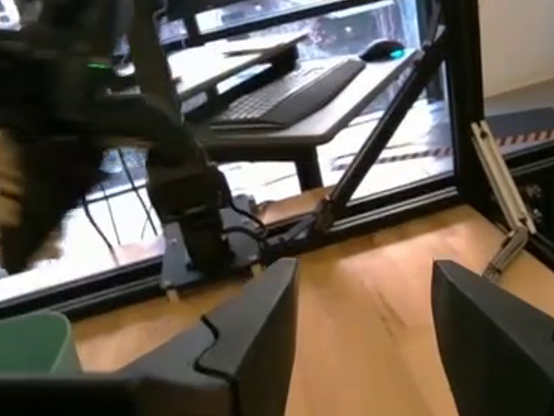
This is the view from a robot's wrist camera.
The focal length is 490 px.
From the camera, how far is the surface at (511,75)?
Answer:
3237 millimeters.
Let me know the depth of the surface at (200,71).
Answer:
1181 millimeters.
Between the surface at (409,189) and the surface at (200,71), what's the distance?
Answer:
689 millimeters.
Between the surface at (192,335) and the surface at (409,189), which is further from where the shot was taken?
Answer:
The surface at (409,189).
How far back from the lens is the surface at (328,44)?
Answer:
3398 millimeters.
